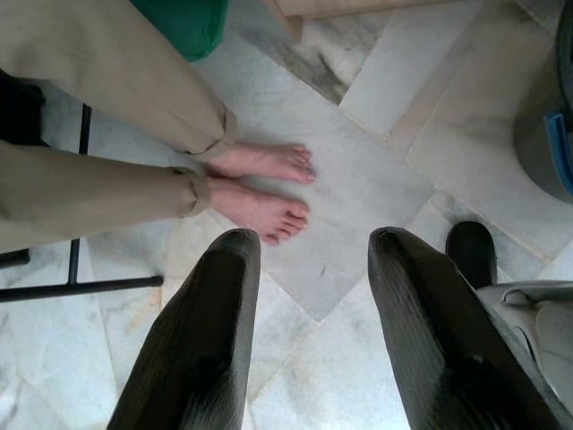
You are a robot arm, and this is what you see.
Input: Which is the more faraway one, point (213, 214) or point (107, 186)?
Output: point (213, 214)
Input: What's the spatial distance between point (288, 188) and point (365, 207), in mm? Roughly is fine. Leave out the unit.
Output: 148
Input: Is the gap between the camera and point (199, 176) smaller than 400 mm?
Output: No.
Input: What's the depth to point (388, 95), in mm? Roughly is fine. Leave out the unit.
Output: 648
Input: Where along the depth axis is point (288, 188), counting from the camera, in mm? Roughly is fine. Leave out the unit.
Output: 691
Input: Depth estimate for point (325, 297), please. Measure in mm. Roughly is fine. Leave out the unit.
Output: 657
